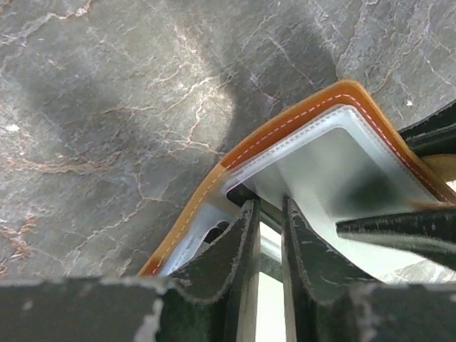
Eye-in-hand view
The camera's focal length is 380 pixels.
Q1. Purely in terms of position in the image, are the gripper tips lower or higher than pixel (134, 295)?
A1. higher

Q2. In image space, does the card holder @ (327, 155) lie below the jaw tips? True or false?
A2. false

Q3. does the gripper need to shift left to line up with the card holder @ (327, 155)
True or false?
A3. false

